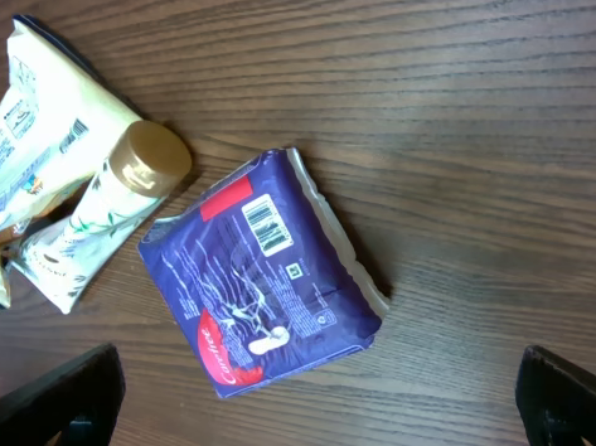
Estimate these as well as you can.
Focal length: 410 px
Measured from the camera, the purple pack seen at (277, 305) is 242 mm away.
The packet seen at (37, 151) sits 309 mm from the gripper's fingertips.
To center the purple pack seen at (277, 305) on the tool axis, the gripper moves 24 mm left and 77 mm down.
